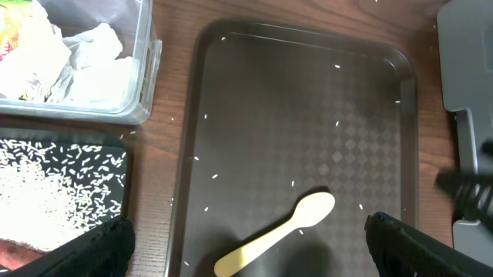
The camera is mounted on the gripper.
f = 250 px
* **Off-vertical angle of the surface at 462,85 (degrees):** 3°
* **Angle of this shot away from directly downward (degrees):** 12°
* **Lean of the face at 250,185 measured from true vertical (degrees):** 89°
